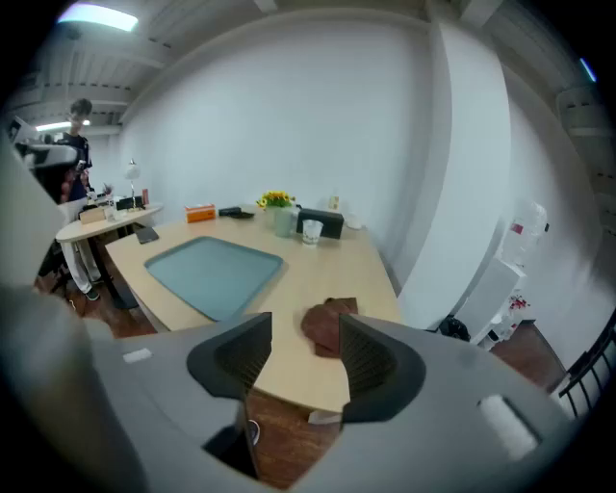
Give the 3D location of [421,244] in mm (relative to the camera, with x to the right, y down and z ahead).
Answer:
(716, 9, 772)

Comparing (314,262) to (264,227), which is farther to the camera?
(264,227)

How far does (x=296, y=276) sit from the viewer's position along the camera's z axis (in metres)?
0.34

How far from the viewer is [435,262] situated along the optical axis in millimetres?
742

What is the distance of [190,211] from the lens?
0.57 m

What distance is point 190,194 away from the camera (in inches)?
49.27

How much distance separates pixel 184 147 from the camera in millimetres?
1057

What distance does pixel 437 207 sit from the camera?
2.131ft

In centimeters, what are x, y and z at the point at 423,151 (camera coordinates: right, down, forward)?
(81.2, -63.2, 74.2)

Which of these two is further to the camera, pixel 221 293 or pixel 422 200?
pixel 422 200

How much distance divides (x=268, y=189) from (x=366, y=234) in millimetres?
803

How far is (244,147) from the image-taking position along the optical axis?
0.98 meters

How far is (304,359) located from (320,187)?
100.5 centimetres

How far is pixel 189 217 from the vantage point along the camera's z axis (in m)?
0.58

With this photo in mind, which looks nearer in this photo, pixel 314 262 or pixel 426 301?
pixel 314 262

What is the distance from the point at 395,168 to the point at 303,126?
697 millimetres

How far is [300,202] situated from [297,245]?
24.92 inches
